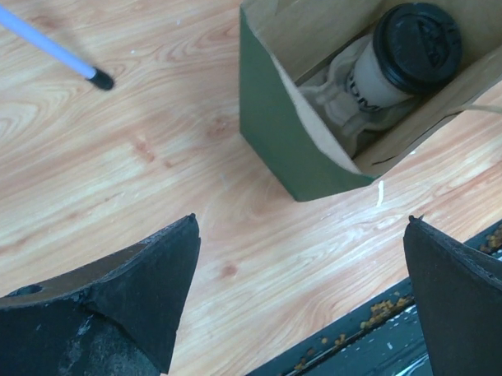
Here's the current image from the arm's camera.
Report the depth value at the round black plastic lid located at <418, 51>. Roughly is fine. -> Around 33 centimetres
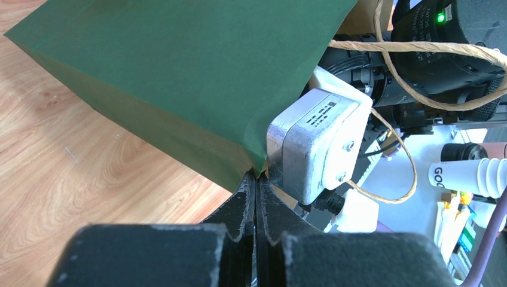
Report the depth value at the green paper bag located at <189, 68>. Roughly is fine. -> Around 14 centimetres
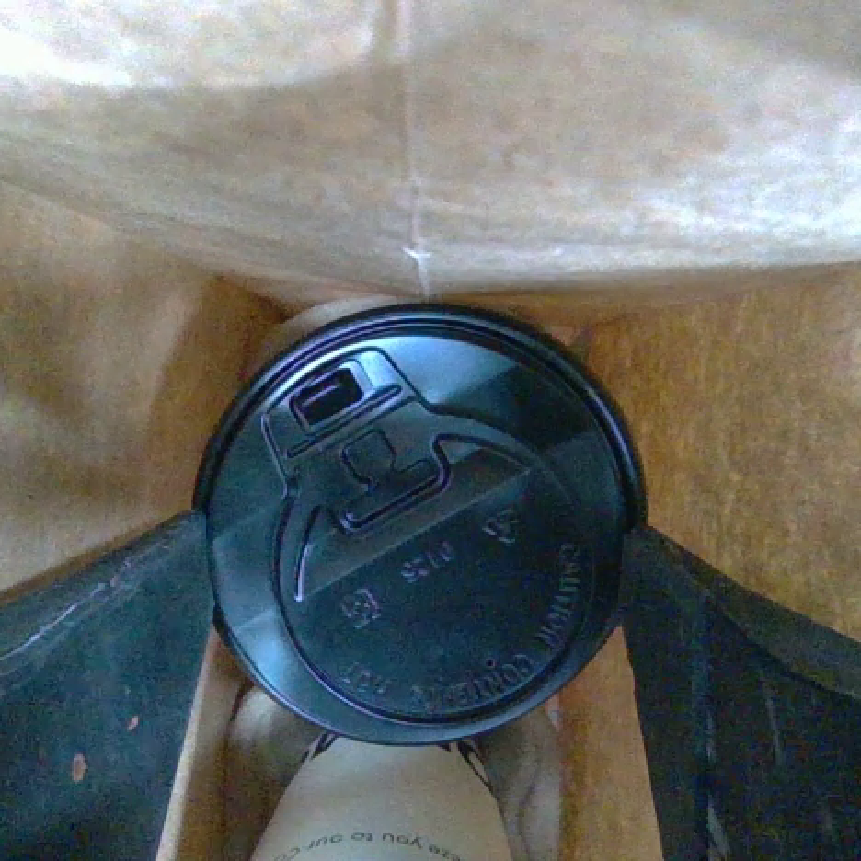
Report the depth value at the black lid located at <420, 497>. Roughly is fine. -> Around 14 centimetres
